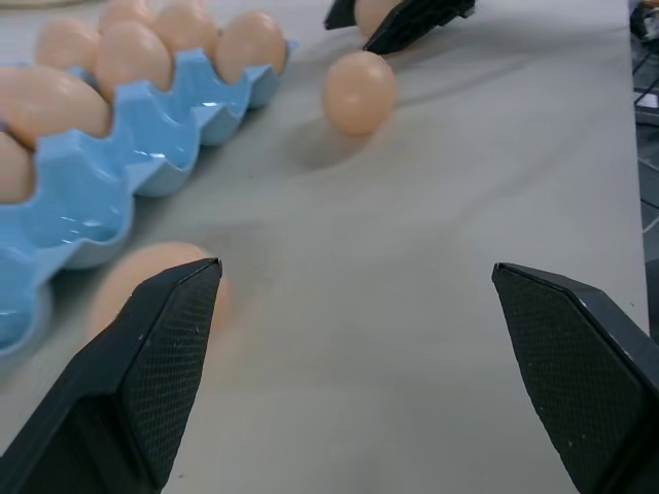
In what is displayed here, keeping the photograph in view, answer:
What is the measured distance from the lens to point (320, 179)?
20.6 centimetres

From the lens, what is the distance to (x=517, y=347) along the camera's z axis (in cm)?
9.2

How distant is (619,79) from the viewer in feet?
0.829

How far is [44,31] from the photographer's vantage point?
0.780 feet

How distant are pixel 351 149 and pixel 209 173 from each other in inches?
3.07

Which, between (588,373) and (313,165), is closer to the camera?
(588,373)

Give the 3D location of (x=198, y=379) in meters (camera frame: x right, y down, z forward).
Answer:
(-0.028, 0.028, 0.086)

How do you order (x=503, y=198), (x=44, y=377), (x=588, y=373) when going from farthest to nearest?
(x=503, y=198), (x=44, y=377), (x=588, y=373)

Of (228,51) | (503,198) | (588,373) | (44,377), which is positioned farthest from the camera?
(228,51)

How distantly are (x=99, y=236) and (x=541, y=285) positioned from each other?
168mm

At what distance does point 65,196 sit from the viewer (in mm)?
175

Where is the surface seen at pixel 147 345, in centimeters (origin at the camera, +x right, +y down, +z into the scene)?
(-2.8, 1.5, 6.2)

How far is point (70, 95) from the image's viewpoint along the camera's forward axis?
0.625 feet

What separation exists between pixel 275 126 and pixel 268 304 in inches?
5.14

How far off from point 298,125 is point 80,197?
0.405ft

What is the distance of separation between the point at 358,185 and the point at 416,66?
131mm

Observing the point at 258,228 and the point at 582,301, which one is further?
the point at 258,228

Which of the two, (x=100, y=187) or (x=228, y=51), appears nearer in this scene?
(x=100, y=187)

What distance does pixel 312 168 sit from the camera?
0.214 meters

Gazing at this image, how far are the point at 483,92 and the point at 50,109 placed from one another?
0.235m

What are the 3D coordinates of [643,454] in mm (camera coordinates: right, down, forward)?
(44, 29, 57)

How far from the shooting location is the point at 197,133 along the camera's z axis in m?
0.199

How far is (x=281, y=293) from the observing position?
15.9 cm
